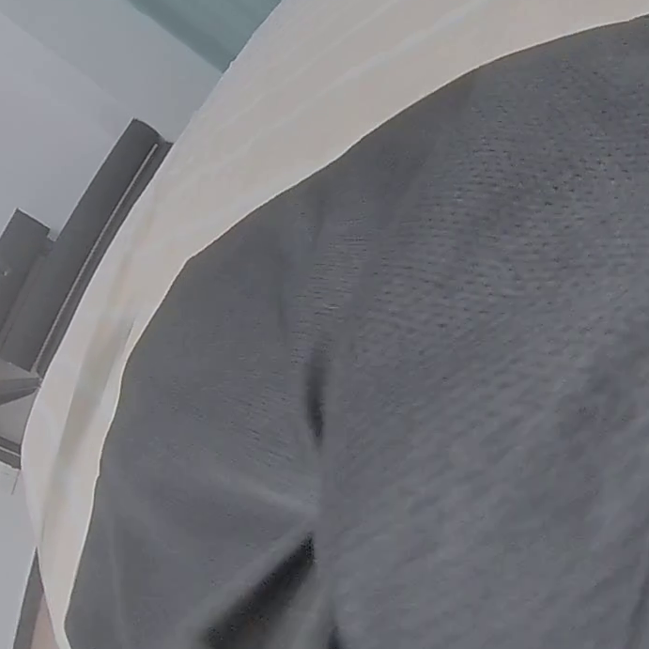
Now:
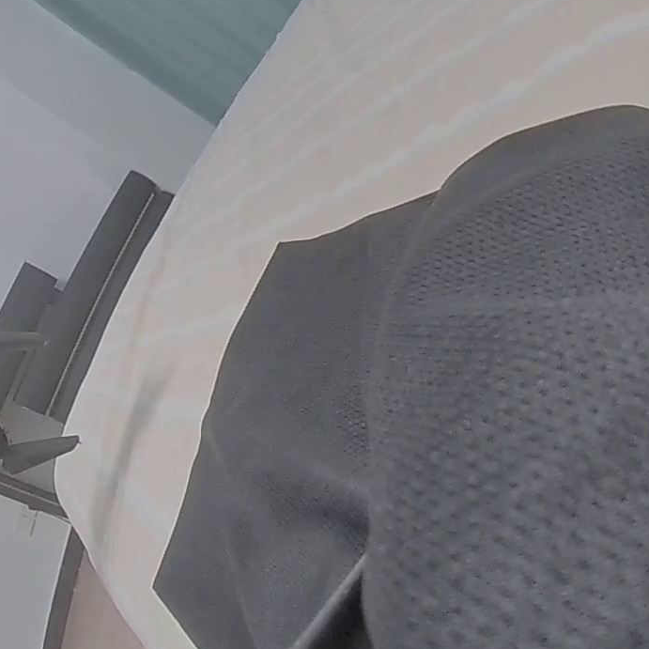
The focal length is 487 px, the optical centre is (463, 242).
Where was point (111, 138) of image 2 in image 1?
[115, 82]
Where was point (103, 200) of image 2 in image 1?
[104, 149]
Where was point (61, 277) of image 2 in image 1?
[54, 227]
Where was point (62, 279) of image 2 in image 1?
[55, 229]
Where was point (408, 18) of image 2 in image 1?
out of view
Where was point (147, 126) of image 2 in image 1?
[154, 73]
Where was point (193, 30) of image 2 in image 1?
out of view
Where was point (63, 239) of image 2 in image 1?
[58, 187]
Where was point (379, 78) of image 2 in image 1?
out of view
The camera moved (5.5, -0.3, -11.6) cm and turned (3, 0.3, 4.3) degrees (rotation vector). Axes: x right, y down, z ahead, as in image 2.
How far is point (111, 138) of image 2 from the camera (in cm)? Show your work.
Match in image 1: (115, 82)
Lens distortion: too large to triangulate
Depth by eye ≈ 201.7 cm
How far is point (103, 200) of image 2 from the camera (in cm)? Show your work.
Match in image 1: (104, 149)
Lens distortion: too large to triangulate
Depth by eye ≈ 198.4 cm
